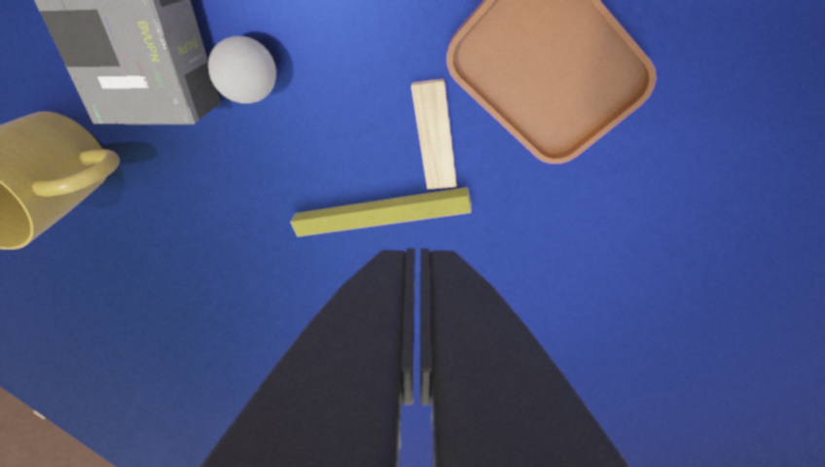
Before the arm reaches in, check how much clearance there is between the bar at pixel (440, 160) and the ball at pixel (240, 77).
9cm.
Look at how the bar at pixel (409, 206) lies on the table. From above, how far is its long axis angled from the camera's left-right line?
14 degrees.
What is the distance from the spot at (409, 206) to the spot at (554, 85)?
13cm.
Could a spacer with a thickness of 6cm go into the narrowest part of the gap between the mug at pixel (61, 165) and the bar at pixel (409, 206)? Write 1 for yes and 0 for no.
1
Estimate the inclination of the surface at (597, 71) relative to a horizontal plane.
0 degrees.
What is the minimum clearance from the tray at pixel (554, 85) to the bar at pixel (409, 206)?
5cm.
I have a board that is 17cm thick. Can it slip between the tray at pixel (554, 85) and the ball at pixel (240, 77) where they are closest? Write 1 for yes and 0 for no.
0
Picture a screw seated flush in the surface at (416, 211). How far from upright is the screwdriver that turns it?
0 degrees.
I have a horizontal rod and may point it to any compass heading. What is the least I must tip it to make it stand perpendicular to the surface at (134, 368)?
90 degrees.
